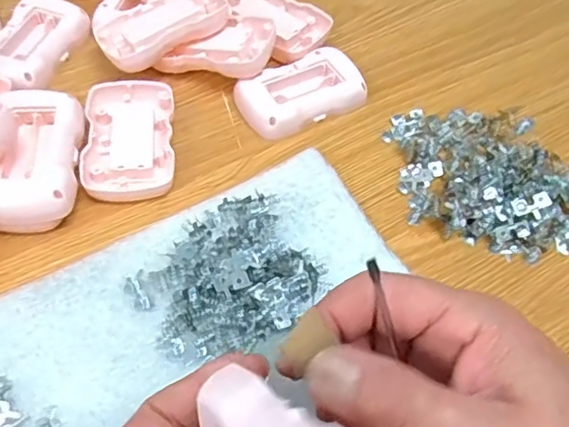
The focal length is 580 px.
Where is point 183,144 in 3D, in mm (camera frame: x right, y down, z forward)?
(-66, -45, 382)

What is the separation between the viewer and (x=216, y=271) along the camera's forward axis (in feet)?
0.987

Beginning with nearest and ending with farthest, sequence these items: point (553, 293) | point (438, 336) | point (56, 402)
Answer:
point (438, 336) < point (56, 402) < point (553, 293)

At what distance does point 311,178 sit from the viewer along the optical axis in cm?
36.2

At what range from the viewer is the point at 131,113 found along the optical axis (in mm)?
382

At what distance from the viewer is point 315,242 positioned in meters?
0.335

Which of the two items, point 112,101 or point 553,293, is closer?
point 553,293

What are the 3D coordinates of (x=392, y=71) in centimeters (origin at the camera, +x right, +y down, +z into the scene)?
(8.2, -10.7, 44.1)

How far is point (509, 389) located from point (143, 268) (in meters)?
0.199

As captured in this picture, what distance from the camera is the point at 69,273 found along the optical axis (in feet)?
1.031

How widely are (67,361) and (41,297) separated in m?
0.040

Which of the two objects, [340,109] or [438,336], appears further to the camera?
[340,109]

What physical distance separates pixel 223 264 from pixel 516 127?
0.238m

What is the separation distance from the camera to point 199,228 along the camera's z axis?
0.326m

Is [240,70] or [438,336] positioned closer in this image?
[438,336]

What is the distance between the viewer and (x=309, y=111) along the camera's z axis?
39.1cm

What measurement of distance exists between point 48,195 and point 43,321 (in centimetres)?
6.7

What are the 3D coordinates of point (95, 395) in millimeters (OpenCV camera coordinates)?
(-90, 87, 279)

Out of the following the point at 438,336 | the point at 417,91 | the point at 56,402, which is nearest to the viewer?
the point at 438,336

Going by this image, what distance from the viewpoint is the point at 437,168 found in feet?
1.234

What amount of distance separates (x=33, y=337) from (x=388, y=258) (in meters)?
0.193

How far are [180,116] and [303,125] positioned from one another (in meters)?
0.084

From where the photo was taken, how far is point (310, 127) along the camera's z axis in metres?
0.397
